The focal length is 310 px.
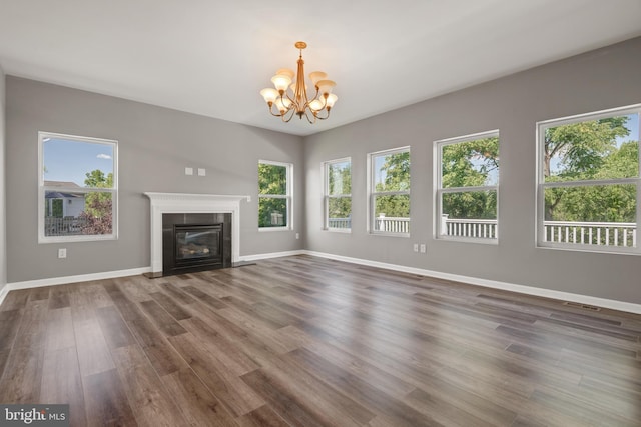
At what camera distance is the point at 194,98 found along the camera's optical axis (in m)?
4.77

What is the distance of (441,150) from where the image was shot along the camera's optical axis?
4.76m

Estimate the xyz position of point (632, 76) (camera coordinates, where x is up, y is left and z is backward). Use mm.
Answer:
(1388, -3157, -3117)

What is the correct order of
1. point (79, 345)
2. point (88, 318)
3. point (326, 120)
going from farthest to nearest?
1. point (326, 120)
2. point (88, 318)
3. point (79, 345)

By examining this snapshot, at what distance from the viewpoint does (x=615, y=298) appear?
127 inches

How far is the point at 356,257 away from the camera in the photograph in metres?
5.94

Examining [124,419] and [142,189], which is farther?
[142,189]

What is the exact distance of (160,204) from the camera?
5023 mm

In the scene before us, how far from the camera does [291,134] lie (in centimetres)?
690

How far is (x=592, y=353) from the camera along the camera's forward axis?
7.34 feet

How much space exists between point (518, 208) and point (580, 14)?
6.76 ft

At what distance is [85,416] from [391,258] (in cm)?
448

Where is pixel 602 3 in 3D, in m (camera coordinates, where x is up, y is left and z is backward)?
(1.75, -2.35, -2.57)

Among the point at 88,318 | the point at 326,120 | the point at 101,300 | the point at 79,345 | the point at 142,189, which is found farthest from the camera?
the point at 326,120

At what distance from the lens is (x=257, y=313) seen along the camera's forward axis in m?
3.07

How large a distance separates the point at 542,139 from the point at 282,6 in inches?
131

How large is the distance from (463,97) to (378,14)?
88.7 inches

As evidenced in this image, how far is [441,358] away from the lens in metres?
2.15

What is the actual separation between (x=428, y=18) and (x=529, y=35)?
1.12 metres

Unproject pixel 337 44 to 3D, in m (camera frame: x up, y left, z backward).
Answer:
(1.76, -0.17, -3.20)

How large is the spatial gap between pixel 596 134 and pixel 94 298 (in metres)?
6.01

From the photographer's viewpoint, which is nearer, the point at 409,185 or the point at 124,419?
the point at 124,419

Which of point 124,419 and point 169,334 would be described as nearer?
point 124,419
